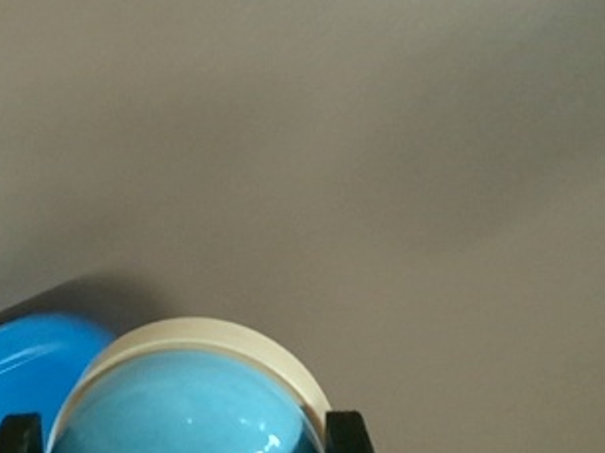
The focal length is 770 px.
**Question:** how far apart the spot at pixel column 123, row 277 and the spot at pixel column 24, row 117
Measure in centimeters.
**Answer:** around 7.9 centimeters

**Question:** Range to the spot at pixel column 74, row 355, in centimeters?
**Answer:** around 29.6 centimeters

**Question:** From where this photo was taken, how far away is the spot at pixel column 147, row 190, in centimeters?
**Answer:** around 31.5 centimeters

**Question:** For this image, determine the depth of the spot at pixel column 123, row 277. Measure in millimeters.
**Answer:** around 324 millimeters

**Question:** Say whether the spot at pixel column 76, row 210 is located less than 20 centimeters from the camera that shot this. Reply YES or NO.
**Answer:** NO

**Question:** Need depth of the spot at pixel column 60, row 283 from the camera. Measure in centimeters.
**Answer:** around 32.2 centimeters

